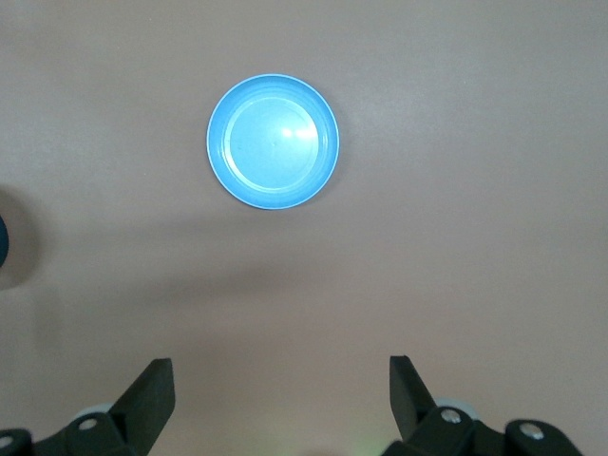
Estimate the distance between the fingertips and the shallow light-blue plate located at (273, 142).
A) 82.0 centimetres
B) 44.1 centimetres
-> B
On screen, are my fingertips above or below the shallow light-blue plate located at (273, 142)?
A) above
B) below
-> B
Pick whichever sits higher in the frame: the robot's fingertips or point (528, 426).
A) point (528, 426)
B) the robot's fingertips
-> B
